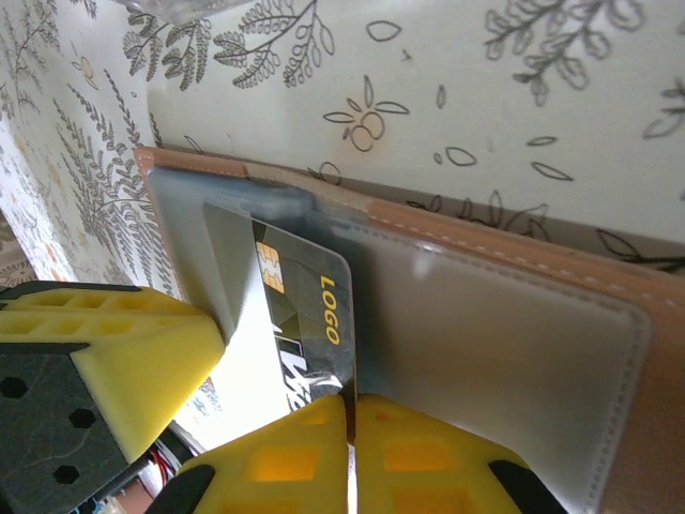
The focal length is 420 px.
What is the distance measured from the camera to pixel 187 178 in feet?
0.38

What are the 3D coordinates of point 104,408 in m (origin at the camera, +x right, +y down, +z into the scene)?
(-0.062, 0.039, 0.107)

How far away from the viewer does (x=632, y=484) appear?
0.215 feet

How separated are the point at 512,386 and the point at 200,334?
0.305 ft

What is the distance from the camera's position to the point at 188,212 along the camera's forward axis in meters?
0.12

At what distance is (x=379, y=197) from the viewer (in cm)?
8.3

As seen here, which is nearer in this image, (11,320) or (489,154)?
(489,154)

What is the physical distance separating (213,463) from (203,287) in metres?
0.08

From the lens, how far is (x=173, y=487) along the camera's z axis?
0.06 metres

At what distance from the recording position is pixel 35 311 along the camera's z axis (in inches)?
4.82

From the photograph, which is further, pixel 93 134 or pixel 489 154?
pixel 93 134

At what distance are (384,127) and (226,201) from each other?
0.05 m

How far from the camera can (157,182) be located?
0.417 ft

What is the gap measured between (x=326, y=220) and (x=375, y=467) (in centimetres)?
4.8

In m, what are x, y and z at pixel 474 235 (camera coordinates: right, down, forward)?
(0.021, -0.003, 0.067)

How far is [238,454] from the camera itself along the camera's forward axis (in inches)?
2.60

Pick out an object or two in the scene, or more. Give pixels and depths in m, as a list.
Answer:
- dark credit card (294, 311): 0.099 m
- card holder (503, 354): 0.072 m

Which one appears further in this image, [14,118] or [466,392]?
[14,118]
